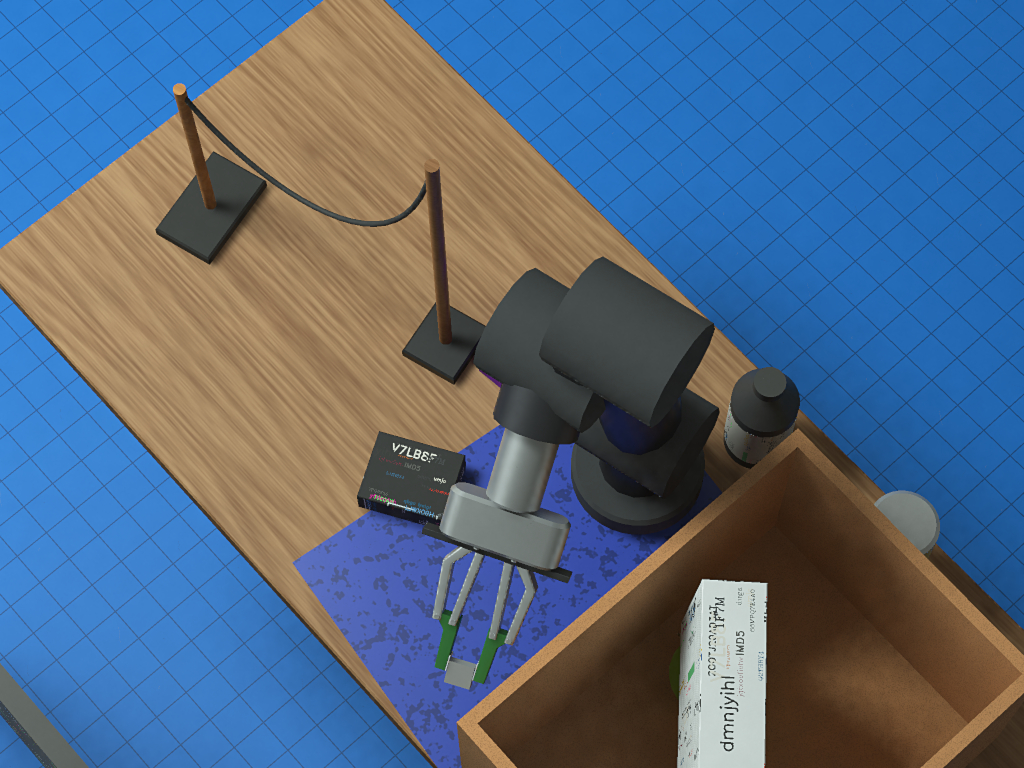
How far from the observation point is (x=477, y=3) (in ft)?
11.70

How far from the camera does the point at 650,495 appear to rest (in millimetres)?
2361

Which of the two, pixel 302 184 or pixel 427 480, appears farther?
pixel 302 184

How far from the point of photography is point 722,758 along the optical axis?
206.0 cm

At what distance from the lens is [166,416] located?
2435 mm

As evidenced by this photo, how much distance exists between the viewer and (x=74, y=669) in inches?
126.08

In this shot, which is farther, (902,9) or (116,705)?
(902,9)

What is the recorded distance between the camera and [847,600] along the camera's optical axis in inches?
92.81

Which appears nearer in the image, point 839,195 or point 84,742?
point 84,742

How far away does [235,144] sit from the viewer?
254.6 centimetres

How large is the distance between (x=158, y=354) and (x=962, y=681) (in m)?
0.84

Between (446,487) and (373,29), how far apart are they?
20.74 inches

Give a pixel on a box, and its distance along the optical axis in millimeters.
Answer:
[409, 479], 2375 millimeters

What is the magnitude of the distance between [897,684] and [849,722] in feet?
0.20

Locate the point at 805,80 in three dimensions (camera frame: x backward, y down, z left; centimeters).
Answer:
(-351.5, -43.1, -41.6)

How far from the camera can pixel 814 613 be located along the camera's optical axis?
2.35 meters

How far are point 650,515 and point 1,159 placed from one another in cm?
147.2

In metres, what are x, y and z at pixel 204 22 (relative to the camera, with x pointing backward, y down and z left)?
(-3.556, -0.519, 0.441)
